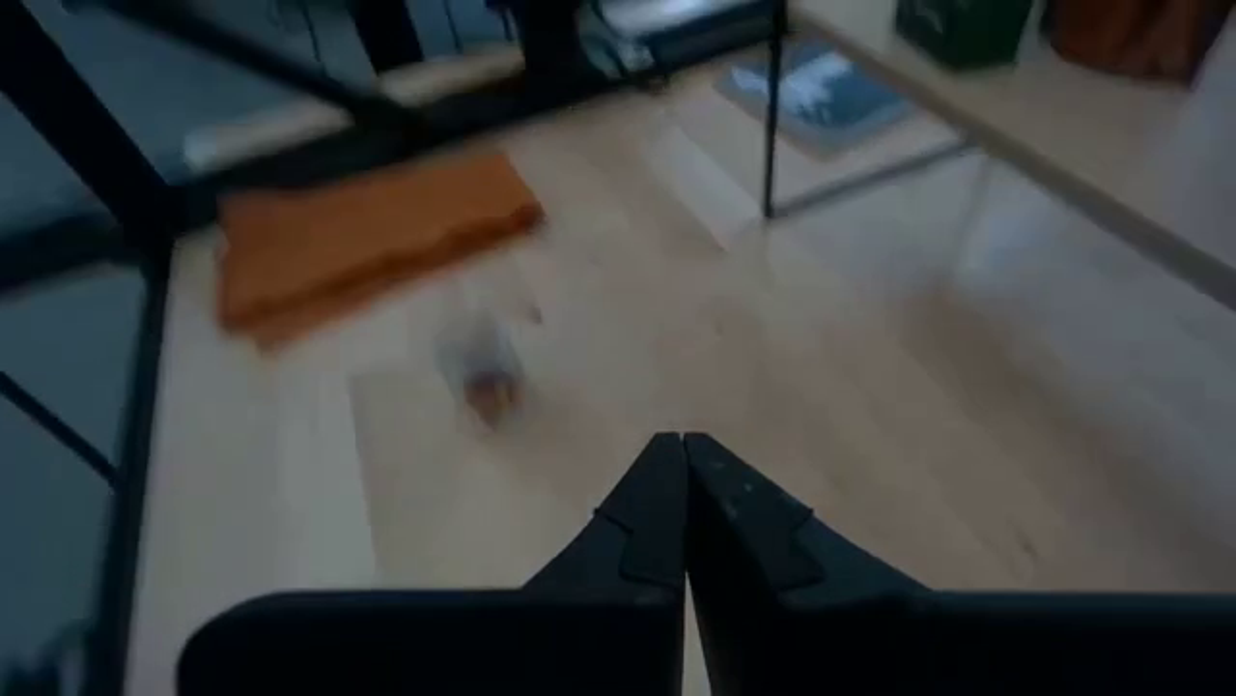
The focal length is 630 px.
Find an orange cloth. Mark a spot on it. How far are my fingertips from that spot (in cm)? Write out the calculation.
Where the fingertips would meet: pixel (685, 458), depth ~ 10.9 cm
Orange cloth: pixel (340, 240), depth ~ 46.0 cm
Ahead = object depth - fingertip depth = 46.0 - 10.9 = 35.1 cm
Right of the fingertips ~ -22.0 cm
Down from the fingertips ~ -10.0 cm
Distance = sqrt(ahead**2 + right**2 + down**2) = sqrt(35.1**2 + (-22.0)**2 + (-10.0)**2) = 42.6 cm
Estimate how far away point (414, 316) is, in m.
0.42
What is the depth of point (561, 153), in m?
0.53
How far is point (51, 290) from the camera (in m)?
0.49
